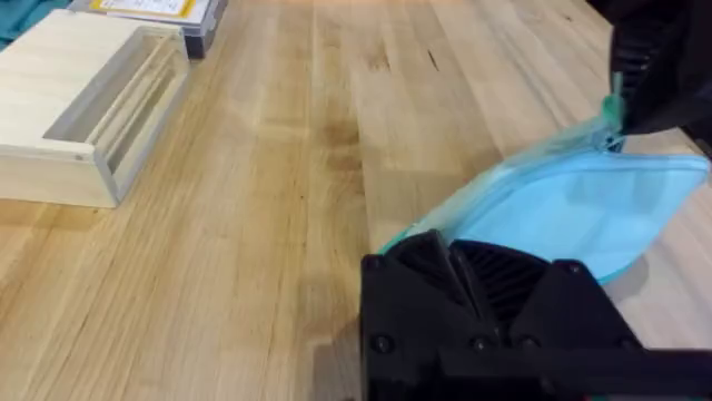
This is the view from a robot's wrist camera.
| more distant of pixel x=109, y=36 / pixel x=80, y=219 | pixel x=109, y=36 |
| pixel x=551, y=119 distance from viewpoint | 17.5 inches |
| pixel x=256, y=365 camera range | 9.0 inches |
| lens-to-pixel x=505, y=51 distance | 21.6 inches |
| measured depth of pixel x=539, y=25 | 24.8 inches |
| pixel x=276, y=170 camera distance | 13.2 inches |
